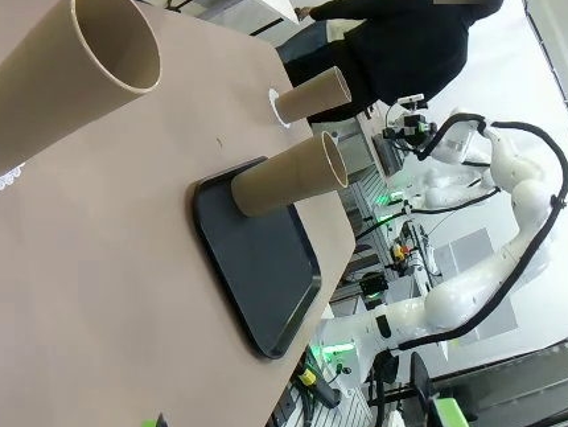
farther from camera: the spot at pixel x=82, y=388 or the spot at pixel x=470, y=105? The spot at pixel x=470, y=105
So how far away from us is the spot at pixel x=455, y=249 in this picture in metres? 2.64 m
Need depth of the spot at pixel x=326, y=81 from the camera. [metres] 0.99 m
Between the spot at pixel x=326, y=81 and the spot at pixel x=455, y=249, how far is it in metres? 1.94 m
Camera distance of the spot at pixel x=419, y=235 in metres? 3.11 m
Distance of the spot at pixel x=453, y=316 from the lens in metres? 1.01 m
